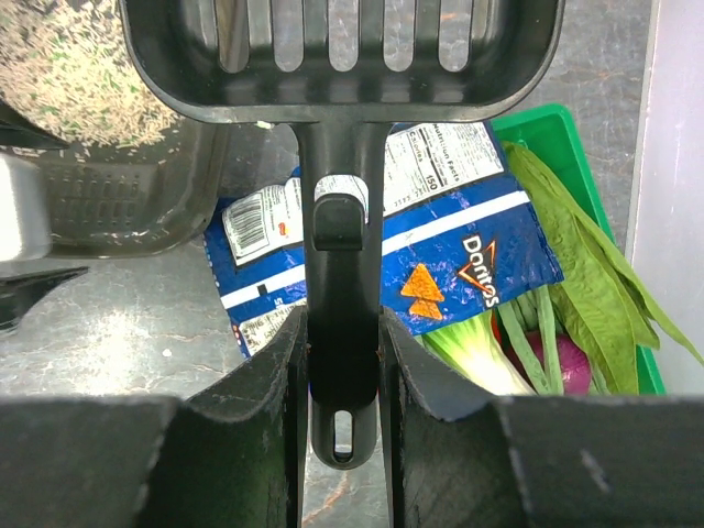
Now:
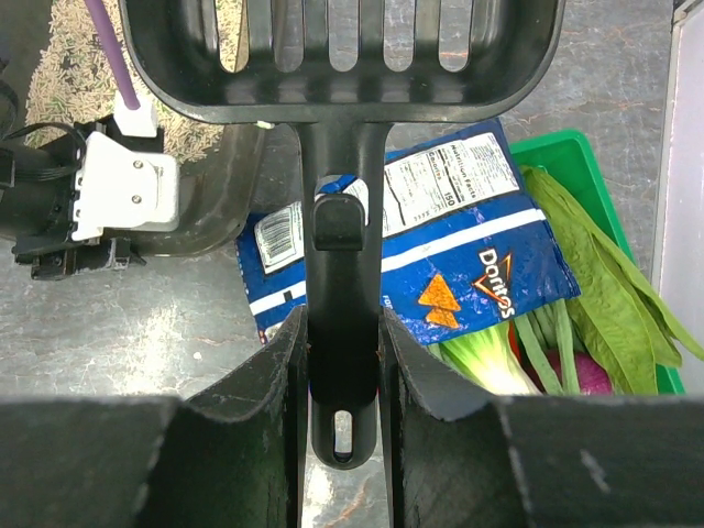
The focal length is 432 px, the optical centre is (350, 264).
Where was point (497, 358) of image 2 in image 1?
[481, 346]
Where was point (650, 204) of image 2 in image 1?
[628, 178]
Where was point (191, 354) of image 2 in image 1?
[160, 352]
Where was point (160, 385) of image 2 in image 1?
[128, 386]
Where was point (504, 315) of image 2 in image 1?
[488, 304]
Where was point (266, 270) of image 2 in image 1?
[238, 261]
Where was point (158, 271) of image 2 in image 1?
[117, 264]
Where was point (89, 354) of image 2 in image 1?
[46, 358]
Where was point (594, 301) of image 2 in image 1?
[576, 286]
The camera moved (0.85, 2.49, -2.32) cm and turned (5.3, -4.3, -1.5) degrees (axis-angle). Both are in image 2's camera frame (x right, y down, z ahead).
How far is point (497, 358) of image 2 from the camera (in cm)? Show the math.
Same point in image 1: (481, 346)
Lens distortion: small
Without the rotation = (481, 346) rotated by (-5.3, 4.3, 1.5) degrees = (518, 395)
Parallax in y = 395 − 358 = 37 px
Pixels from centre = 395 − 264 = 131 px
Depth = (focal length × move down − pixels from centre × move ahead) / parallax = (432 × 2.49 − 131 × (-2.32)) / 37 = (1075.68 − (-303.92)) / 37 = 1379.6 / 37 = 37.3 cm
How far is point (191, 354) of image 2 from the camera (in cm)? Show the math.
Same point in image 1: (160, 352)
Lens distortion: small
Without the rotation = (160, 352) rotated by (-5.3, 4.3, 1.5) degrees = (191, 387)
Parallax in y = 387 − 354 = 33 px
Pixels from centre = 387 − 264 = 123 px
Depth = (focal length × move down − pixels from centre × move ahead) / parallax = (432 × 2.49 − 123 × (-2.32)) / 33 = (1075.68 − (-285.36)) / 33 = 1361.04 / 33 = 41.2 cm
